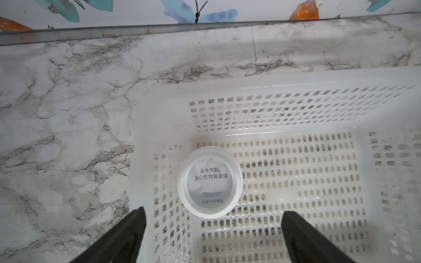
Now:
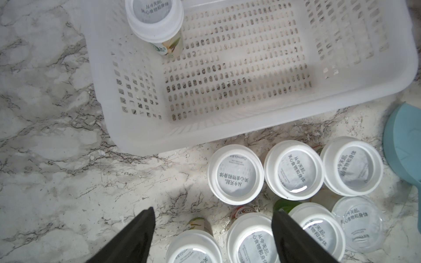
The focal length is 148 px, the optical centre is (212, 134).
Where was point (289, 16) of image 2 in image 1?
[350, 158]
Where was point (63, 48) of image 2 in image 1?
[95, 153]
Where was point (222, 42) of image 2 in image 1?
[271, 178]
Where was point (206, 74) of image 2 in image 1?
[249, 214]
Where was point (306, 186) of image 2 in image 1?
out of view
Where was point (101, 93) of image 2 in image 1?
out of view
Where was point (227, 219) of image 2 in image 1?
out of view
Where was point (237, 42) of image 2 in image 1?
[287, 180]
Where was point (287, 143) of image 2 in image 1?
out of view
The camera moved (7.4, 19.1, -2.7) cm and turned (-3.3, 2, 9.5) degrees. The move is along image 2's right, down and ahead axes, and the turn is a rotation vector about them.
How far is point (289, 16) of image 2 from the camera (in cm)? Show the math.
Match in image 1: (350, 158)
Lens distortion: small, but non-square pixels can throw off triangulation
Estimated depth ≈ 27.3 cm
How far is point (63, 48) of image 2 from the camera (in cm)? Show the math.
Match in image 1: (95, 153)
Lens distortion: small, but non-square pixels can throw off triangulation
Estimated depth ≈ 26.3 cm
